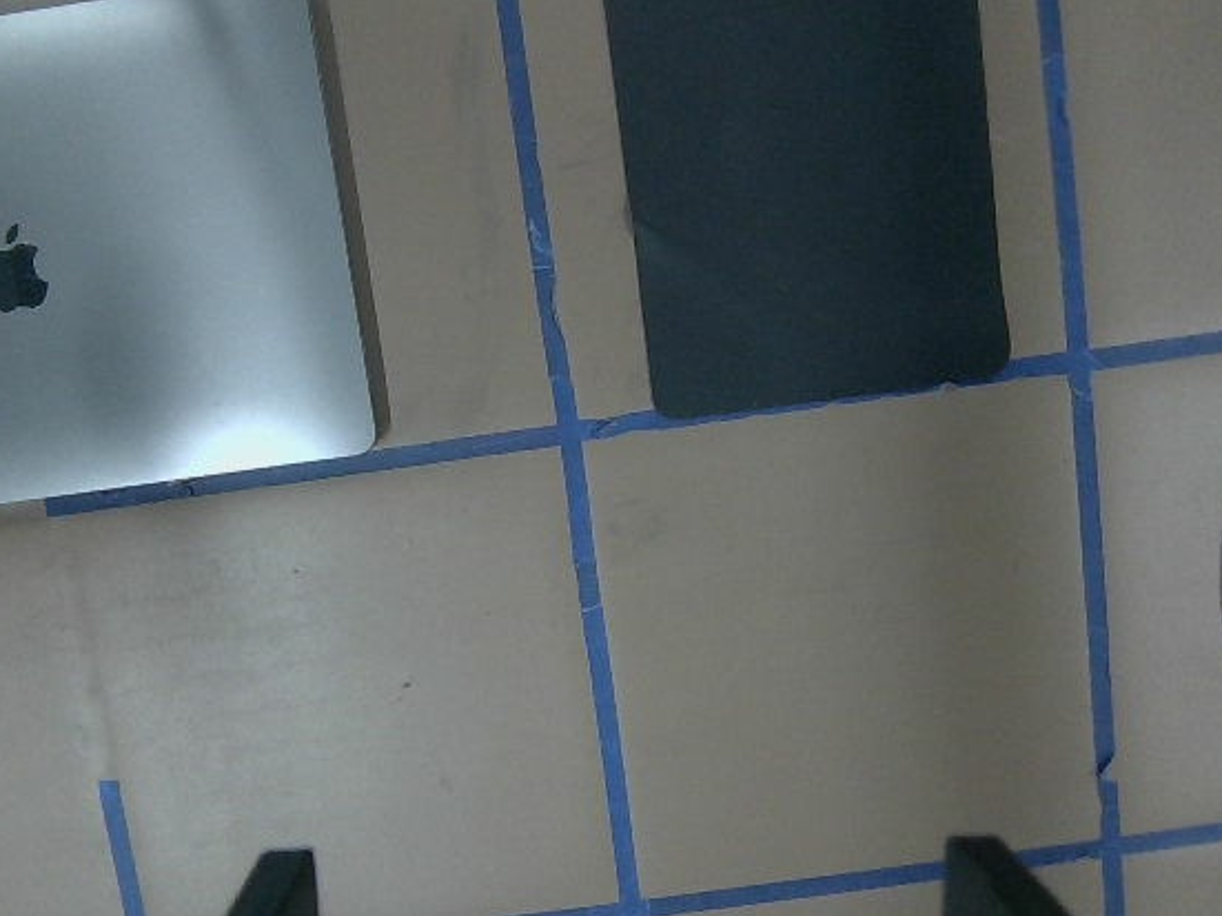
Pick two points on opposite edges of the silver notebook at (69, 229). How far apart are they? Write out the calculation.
Real size ~ 21.3 cm
Edge pixels: (38, 12), (106, 488)
Size in the image = sqrt((106 - 38)**2 + (488 - 12)**2) = 481 px
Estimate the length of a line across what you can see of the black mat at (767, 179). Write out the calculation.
Real size ~ 16.4 cm
Edge pixels: (627, 192), (989, 159)
Size in the image = sqrt((989 - 627)**2 + (192 - 159)**2) = 364 px
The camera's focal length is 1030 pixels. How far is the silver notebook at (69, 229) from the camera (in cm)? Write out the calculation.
Distance = focal length * real size / size in the image = 1030 * 21.3 / 481 = 45.6 cm
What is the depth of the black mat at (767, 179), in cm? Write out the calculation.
Distance = focal length * real size / size in the image = 1030 * 16.4 / 364 = 46.4 cm
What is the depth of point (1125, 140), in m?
0.461
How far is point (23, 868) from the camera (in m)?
0.507
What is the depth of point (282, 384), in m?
0.471
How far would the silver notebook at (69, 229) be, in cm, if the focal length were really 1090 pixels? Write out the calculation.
Distance = focal length * real size / size in the image = 1090 * 21.3 / 481 = 48.3 cm
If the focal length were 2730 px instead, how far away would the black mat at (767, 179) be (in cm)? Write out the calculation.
Distance = focal length * real size / size in the image = 2730 * 16.4 / 364 = 123.0 cm
